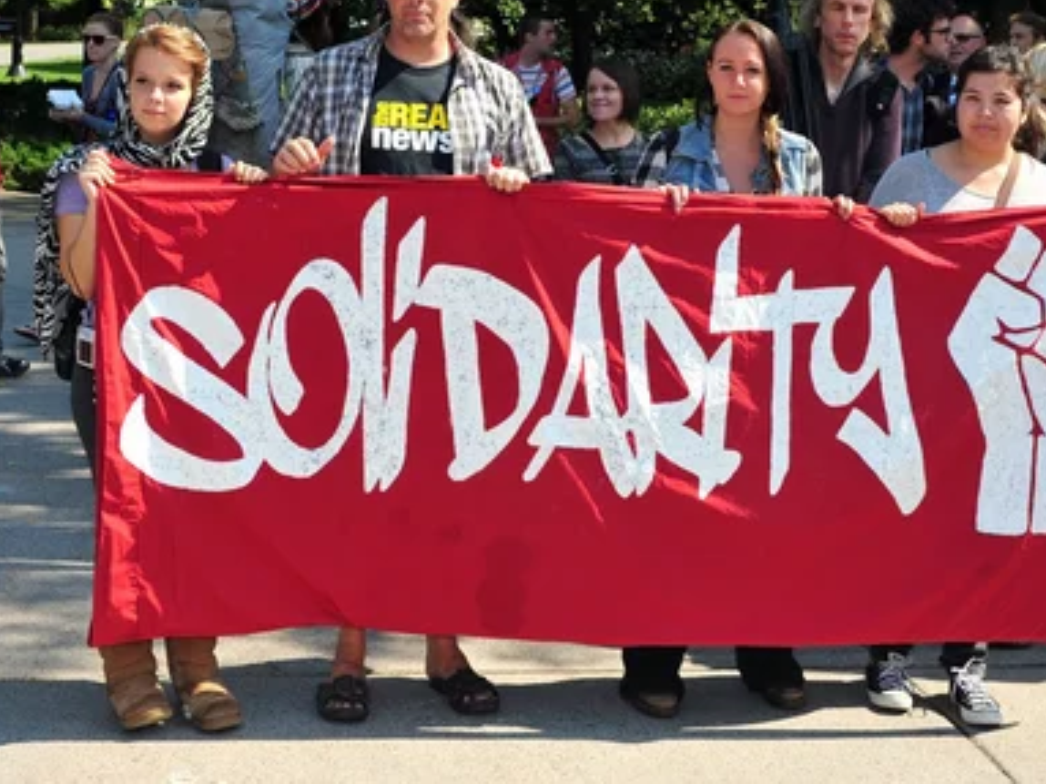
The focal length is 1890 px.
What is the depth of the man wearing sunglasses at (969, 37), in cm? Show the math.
Edge pixels: (963, 12), (958, 68)
Actual size ~ 21.1 cm
Apparent size = sqrt((963 - 958)**2 + (68 - 12)**2) = 56 px
Depth = focal length * actual size / apparent size = 1890 * 21.1 / 56 = 712.1 cm
